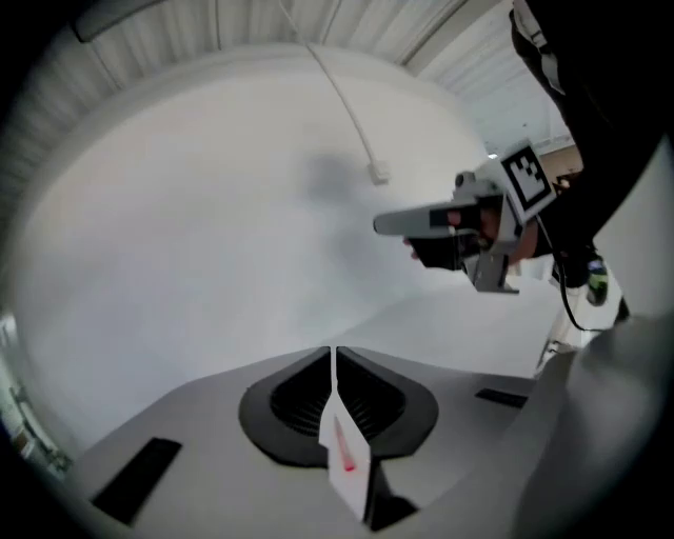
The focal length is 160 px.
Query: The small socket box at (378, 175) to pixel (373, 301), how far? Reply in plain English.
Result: They're about 526 mm apart.
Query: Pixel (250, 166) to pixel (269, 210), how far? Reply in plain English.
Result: They're about 180 mm apart.
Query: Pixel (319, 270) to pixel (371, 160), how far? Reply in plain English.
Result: They're about 536 mm apart.
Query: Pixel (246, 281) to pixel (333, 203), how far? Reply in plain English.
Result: They're about 408 mm apart.
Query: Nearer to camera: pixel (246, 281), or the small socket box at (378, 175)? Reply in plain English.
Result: Pixel (246, 281), I think.
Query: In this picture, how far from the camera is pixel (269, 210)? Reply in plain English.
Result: About 488 mm.
